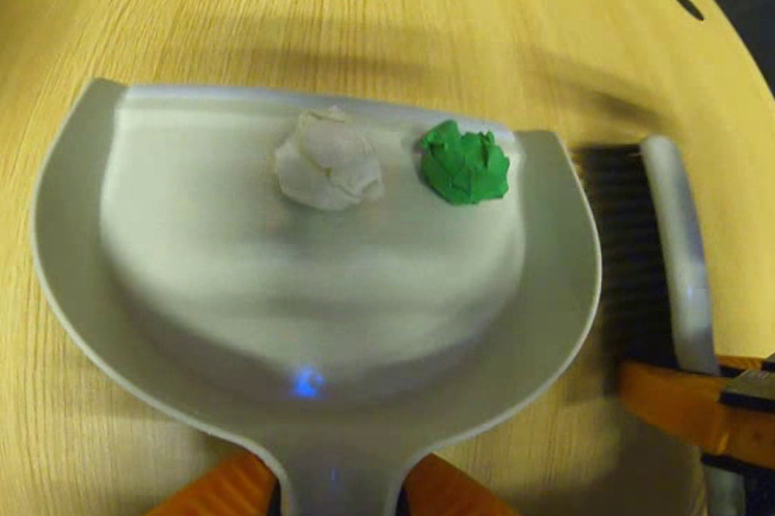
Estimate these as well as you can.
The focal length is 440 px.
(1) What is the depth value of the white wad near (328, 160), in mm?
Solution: 160 mm
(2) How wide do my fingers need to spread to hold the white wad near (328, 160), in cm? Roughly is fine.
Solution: 4 cm
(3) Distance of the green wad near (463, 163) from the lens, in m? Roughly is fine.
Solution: 0.17 m
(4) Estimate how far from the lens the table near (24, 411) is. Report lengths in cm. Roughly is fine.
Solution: 14 cm
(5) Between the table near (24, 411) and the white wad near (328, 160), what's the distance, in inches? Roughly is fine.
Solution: 7 in
